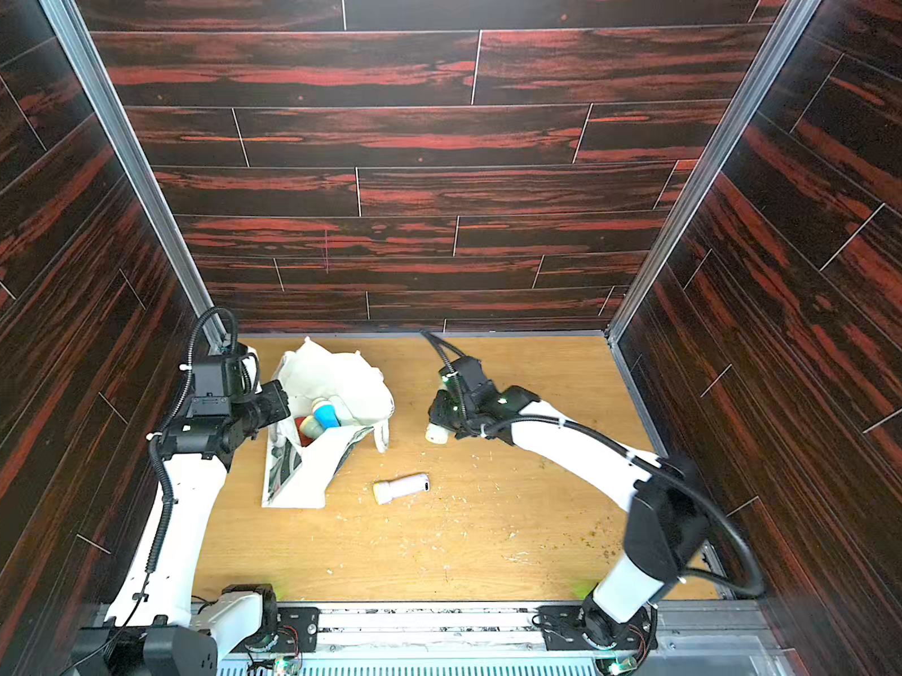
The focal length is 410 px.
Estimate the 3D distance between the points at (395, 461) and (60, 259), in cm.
73.4
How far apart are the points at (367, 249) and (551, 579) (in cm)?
82.4
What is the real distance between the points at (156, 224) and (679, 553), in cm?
112.5
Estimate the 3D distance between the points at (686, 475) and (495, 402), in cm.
24.7
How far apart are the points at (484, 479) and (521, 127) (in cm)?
73.1
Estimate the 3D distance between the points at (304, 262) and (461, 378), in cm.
58.6
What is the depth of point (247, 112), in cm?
78.9
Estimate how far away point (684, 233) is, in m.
0.959
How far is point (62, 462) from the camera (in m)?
0.685
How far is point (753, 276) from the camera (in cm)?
76.5
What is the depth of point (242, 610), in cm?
58.9
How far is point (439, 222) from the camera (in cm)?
95.8
